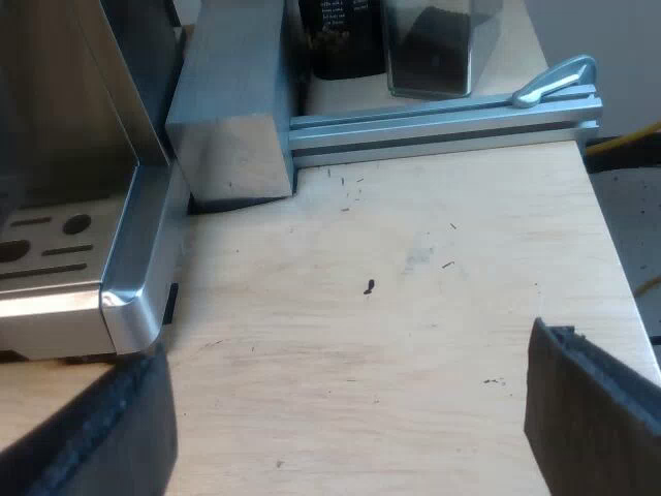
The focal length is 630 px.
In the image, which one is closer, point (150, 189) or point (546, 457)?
point (546, 457)

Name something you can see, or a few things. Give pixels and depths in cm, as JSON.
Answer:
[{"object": "metal block", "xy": [232, 124], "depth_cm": 44.6}]

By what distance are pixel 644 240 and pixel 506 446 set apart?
4.014ft

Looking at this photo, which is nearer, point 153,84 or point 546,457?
point 546,457

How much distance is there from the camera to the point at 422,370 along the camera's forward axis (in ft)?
1.229

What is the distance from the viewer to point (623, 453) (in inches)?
3.17

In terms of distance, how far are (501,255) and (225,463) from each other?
0.221 m

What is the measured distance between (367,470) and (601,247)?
215 mm

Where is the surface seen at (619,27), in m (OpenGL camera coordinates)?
(0.544, 0.451, -1.238)

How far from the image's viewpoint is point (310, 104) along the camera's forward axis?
581 millimetres

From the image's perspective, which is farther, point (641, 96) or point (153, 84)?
point (641, 96)

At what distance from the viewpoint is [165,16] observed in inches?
19.78

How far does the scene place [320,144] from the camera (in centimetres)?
50.3

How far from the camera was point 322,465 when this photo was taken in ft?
1.124

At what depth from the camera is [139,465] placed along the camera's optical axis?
0.089m

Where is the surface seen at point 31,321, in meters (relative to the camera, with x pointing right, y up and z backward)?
(-0.182, -0.037, -0.377)

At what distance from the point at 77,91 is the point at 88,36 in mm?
44

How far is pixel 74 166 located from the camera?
463mm
